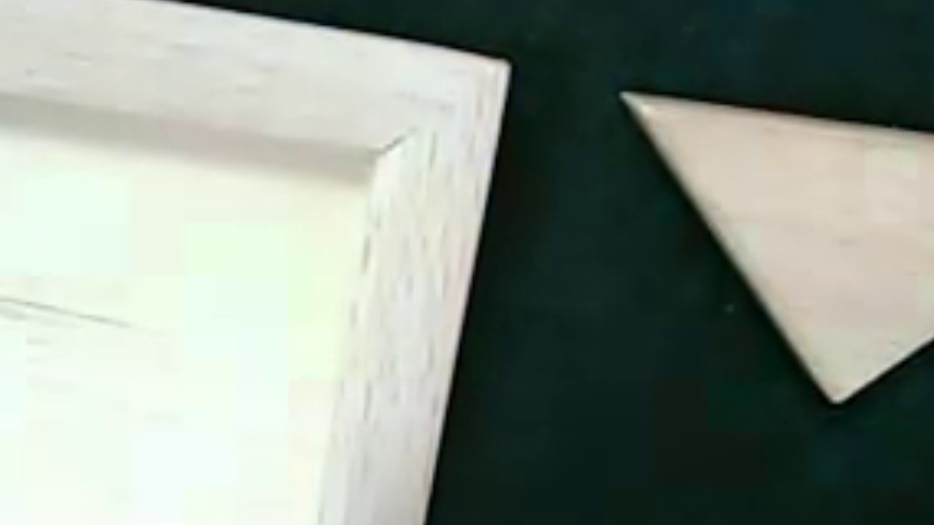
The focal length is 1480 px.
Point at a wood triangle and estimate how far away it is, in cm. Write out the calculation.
Position in the image: (883, 228)
Edges: (864, 390), (900, 130)
Size in pixels = √((900 - 864)² + (390 - 130)²) = 262 px
Actual size ≈ 2.3 cm
Depth = focal length · actual size / size in pixels = 1480 · 2.3 / 262 = 13.0 cm
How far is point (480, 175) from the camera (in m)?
0.13
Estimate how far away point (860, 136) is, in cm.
13.0
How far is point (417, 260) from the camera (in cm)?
13.6
